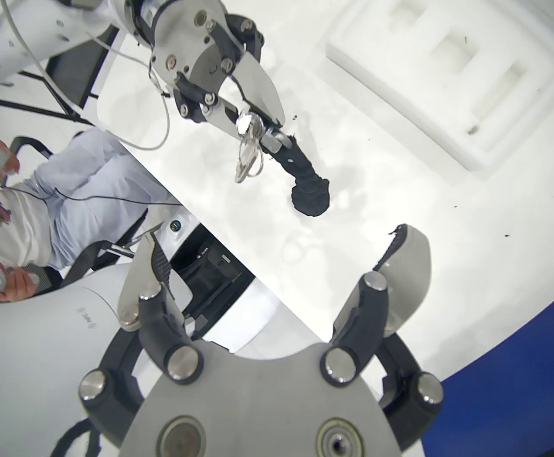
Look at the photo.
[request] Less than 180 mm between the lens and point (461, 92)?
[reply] no
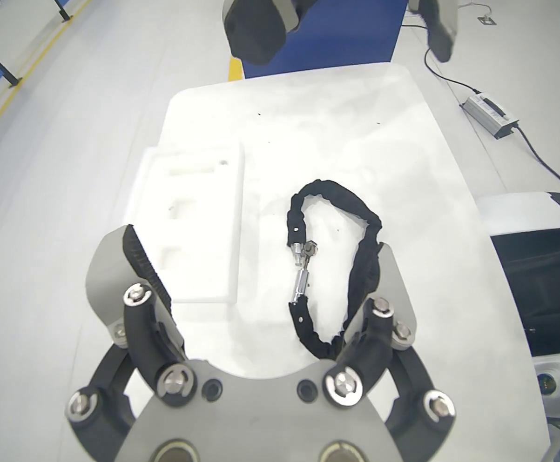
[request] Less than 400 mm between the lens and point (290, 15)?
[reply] yes
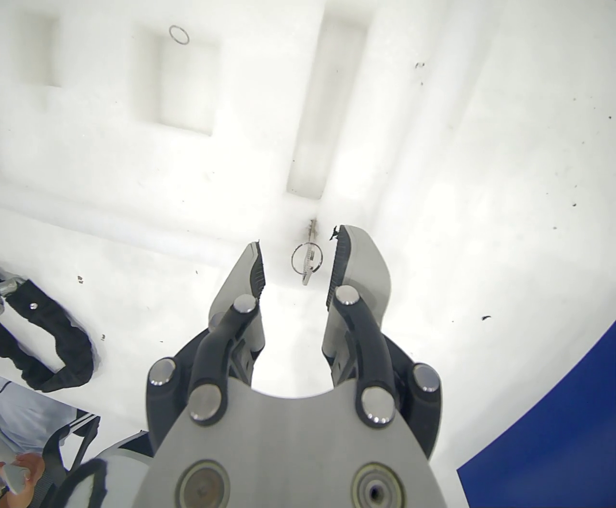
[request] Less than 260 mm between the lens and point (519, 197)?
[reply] yes
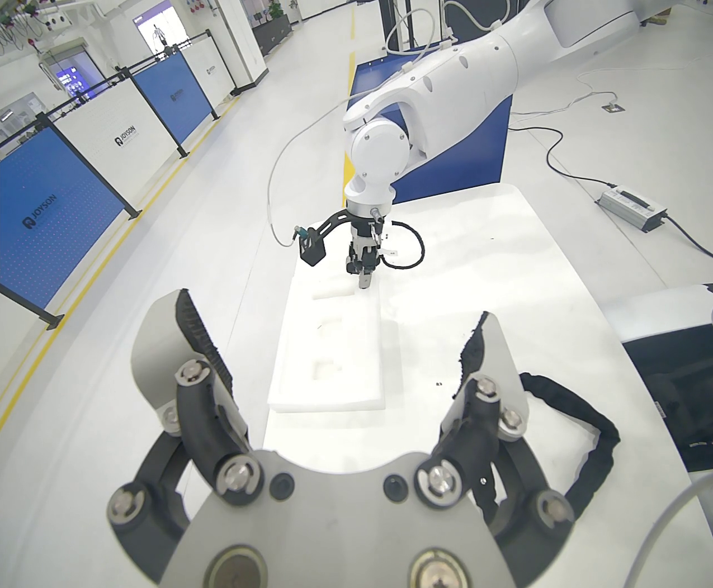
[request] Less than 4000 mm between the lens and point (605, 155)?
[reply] yes
